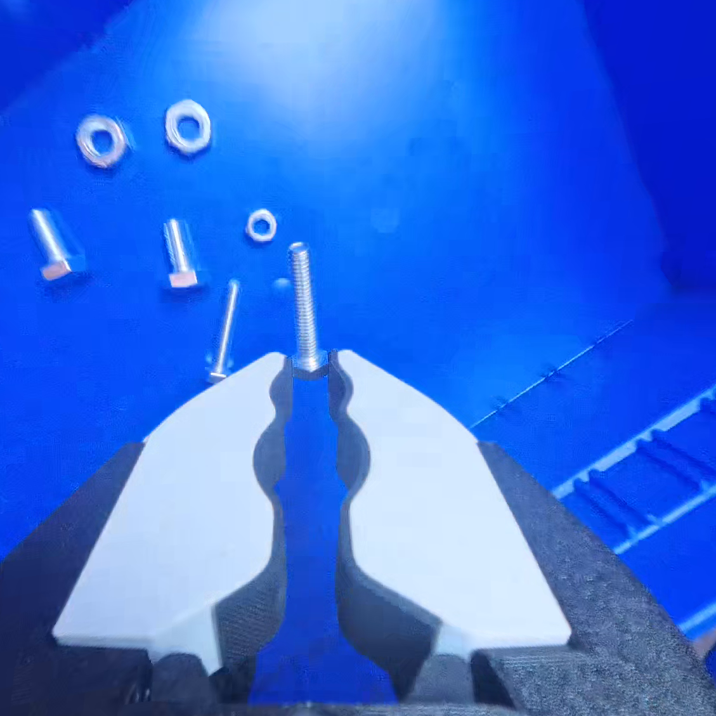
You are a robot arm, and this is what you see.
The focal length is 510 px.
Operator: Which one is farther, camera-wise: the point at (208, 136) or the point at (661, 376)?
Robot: point at (661, 376)
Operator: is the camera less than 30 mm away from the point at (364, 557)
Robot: no
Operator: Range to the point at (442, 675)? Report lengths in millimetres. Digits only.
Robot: 58
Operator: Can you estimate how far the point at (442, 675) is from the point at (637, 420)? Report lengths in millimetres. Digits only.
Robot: 148
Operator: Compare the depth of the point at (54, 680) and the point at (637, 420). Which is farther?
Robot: point at (637, 420)
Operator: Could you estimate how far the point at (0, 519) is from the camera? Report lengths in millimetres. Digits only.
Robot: 172
